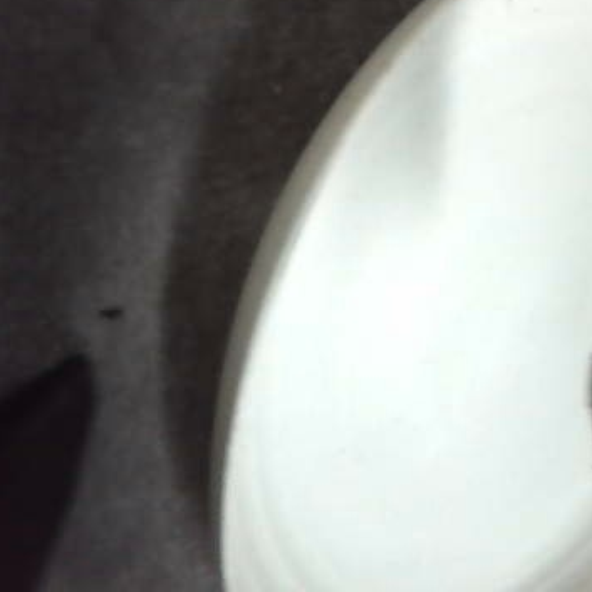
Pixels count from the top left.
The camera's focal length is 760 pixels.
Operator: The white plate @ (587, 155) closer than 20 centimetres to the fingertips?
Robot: yep
